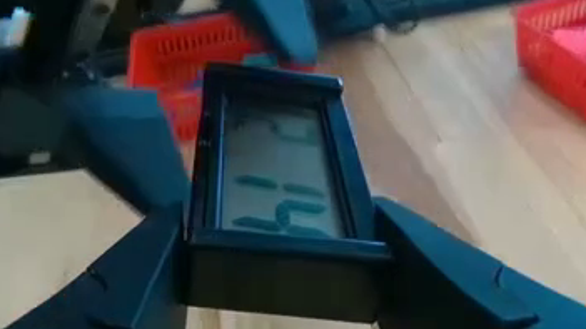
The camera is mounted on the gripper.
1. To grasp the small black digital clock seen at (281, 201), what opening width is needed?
3.3 cm.
